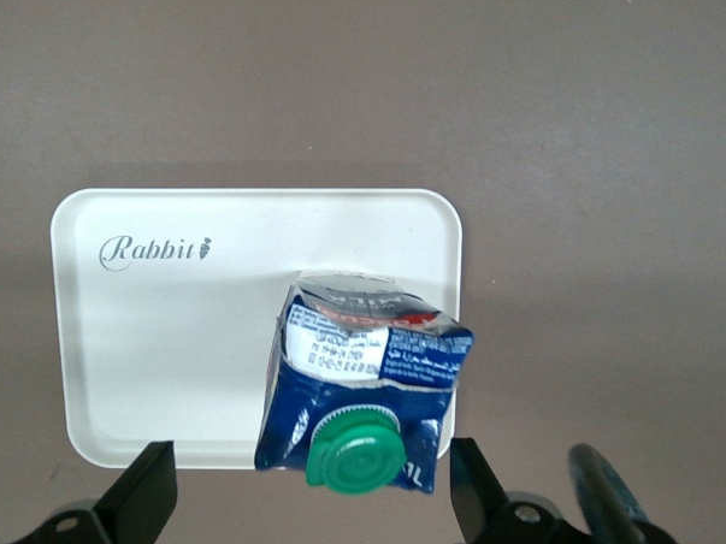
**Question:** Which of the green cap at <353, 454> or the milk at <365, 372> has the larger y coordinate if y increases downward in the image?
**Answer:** The green cap

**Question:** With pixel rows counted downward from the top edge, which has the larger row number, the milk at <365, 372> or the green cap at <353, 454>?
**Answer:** The green cap

